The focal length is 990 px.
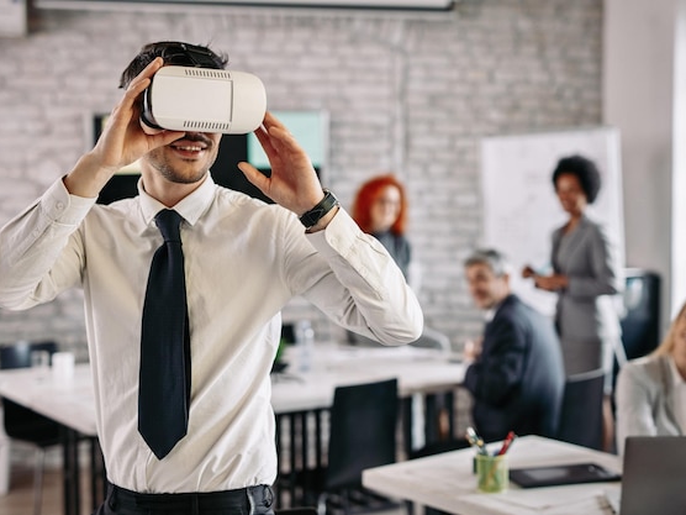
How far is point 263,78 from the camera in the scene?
615cm

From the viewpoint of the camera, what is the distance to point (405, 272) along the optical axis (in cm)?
541

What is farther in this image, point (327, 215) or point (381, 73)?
point (381, 73)

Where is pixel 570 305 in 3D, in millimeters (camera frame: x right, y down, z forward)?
(1191, 252, 5205)

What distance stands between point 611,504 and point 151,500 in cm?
116

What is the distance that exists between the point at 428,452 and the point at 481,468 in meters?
1.52

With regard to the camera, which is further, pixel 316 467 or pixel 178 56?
pixel 316 467

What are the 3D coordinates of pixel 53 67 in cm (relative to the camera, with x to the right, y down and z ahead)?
(-169, -111, 581)

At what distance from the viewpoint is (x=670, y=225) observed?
5831 mm

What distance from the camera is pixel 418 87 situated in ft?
21.1

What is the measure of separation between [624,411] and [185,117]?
1936 mm

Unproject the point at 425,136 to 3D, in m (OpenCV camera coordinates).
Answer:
(0.53, -0.79, 6.47)

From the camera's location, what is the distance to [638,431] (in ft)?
9.44

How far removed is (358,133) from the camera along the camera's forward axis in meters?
6.33

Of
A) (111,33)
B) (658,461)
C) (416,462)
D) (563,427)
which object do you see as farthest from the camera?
(111,33)

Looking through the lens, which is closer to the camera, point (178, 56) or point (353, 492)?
point (178, 56)

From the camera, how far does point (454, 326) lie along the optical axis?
6.49 metres

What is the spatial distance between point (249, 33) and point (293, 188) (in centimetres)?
471

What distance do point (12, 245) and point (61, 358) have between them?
8.68 feet

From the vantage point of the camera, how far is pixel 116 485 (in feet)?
5.51

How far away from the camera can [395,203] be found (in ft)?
17.8

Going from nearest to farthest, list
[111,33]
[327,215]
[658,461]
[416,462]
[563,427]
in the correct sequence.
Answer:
[327,215]
[658,461]
[416,462]
[563,427]
[111,33]

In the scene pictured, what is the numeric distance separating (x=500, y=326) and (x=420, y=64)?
3022mm
